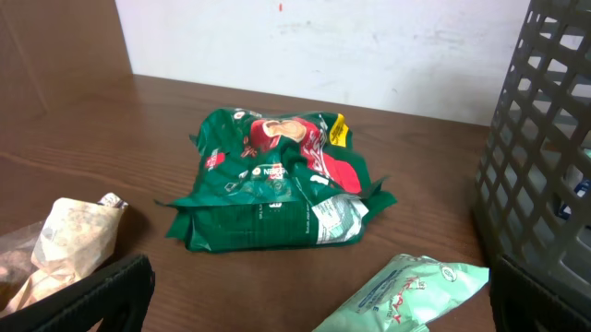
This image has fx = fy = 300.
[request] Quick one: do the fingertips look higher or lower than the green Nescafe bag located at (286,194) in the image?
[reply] In the image, the fingertips appear lower than the green Nescafe bag located at (286,194).
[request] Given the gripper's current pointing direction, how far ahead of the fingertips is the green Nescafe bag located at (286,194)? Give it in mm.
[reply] It's 166 mm.
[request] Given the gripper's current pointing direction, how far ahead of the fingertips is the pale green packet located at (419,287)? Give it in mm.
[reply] It's 84 mm.
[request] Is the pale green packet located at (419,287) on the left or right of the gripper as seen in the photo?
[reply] From what I can see, right.
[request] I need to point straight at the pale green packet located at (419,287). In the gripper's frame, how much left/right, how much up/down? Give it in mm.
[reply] Move 88 mm to the right and 100 mm down.
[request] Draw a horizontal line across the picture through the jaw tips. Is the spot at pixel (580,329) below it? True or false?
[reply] True.
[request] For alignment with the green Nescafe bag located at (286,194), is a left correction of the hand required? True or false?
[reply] True.
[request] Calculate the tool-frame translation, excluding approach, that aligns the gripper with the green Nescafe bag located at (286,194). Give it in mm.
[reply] To center the green Nescafe bag located at (286,194) on the tool axis, the gripper moves 10 mm to the left and 72 mm down.
